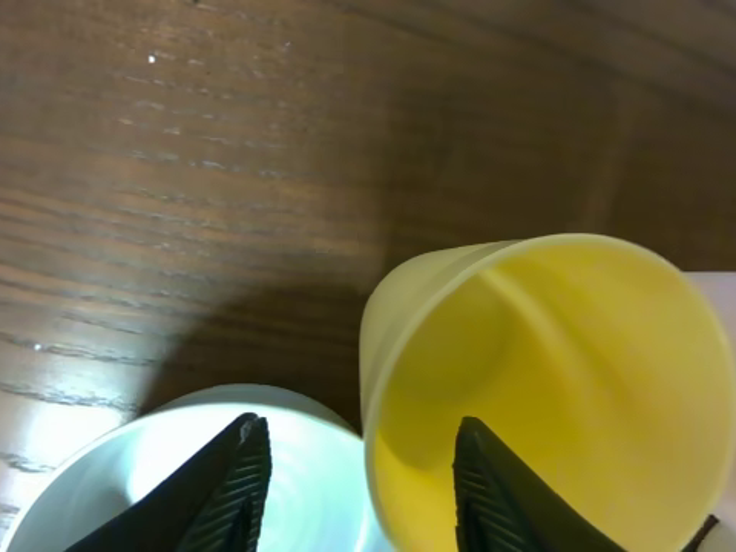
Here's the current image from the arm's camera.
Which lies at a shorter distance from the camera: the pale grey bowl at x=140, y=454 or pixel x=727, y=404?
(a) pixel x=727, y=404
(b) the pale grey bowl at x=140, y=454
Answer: a
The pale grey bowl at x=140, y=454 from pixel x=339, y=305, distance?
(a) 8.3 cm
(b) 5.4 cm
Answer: a
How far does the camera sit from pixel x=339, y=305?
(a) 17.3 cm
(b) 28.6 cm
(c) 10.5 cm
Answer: a
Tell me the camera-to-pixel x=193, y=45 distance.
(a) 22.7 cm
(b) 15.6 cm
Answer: b
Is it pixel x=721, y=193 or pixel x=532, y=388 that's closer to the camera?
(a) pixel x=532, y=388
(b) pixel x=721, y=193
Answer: a
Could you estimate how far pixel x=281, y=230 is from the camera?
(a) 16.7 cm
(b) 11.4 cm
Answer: a
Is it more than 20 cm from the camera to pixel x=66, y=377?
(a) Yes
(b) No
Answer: b
